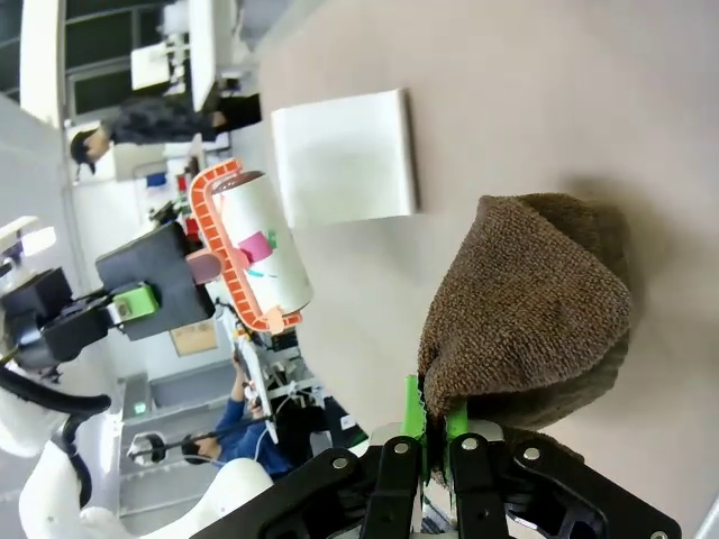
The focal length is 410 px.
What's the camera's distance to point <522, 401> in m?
0.135
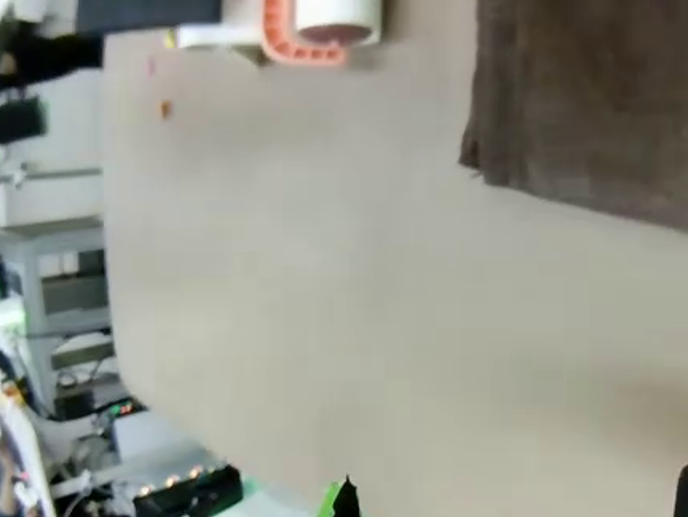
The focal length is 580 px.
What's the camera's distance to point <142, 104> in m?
0.577
